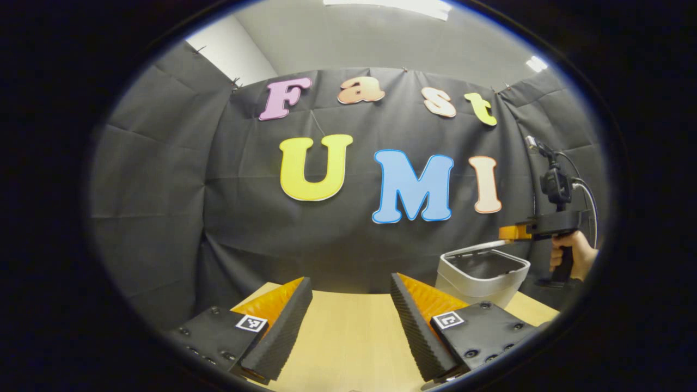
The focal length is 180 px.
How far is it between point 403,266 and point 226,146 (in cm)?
124.3

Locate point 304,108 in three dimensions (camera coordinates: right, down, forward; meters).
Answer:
(-0.241, -0.587, 0.839)

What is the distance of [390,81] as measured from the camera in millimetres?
874

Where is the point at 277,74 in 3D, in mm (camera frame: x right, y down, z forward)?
(-626, -1290, 1082)

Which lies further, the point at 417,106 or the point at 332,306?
the point at 417,106

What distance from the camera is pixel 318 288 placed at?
0.763 m

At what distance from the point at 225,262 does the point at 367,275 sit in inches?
31.99

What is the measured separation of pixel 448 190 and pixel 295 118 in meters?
0.909

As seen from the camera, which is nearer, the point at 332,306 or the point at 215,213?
the point at 332,306

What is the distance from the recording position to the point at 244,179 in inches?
31.47

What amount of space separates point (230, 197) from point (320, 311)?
0.781 metres

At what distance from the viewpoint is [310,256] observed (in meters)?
0.770

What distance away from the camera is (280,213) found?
78.3 centimetres

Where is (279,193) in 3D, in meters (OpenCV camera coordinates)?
(-0.324, -0.035, 0.789)

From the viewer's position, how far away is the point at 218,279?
77.3cm

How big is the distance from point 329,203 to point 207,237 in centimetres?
80.9

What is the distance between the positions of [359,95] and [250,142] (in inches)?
27.98

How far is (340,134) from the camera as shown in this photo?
2.669ft

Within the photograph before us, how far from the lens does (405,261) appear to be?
0.760m

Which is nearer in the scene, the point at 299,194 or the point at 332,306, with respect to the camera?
the point at 332,306

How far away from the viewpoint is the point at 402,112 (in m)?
0.820
